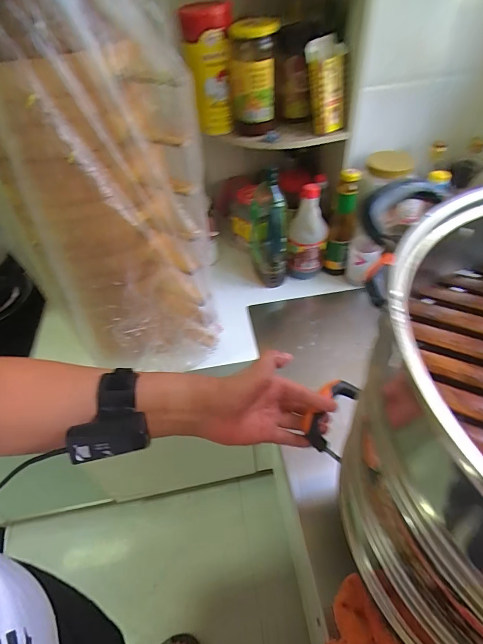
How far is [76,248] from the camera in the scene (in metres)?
0.521

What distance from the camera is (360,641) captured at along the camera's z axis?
31.3 cm

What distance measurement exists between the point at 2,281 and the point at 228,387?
73.9 cm

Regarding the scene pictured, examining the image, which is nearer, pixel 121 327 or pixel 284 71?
pixel 121 327

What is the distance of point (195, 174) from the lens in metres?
0.517

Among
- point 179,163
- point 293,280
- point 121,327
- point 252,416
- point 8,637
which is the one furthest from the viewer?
point 293,280

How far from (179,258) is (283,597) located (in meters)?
1.051

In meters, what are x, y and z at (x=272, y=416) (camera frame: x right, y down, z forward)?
(0.037, 0.113, 0.435)

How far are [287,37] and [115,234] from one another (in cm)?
47.9

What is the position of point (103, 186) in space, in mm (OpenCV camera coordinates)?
(-173, -169, 453)

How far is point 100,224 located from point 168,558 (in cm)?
114.5

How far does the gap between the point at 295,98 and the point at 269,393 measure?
60.5 centimetres

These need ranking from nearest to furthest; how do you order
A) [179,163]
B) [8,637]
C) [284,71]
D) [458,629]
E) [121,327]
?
1. [458,629]
2. [8,637]
3. [179,163]
4. [121,327]
5. [284,71]

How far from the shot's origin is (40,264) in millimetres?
574

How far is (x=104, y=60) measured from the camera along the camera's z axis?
0.404 meters

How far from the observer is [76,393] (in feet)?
1.153

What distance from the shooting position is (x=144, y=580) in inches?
45.47

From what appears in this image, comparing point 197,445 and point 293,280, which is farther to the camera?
point 197,445

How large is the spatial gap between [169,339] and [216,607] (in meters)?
0.913

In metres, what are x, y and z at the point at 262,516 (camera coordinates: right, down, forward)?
(0.071, 0.647, 1.205)

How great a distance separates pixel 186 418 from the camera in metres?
0.371

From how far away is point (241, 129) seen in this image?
74.7 centimetres

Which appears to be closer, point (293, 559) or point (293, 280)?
point (293, 280)
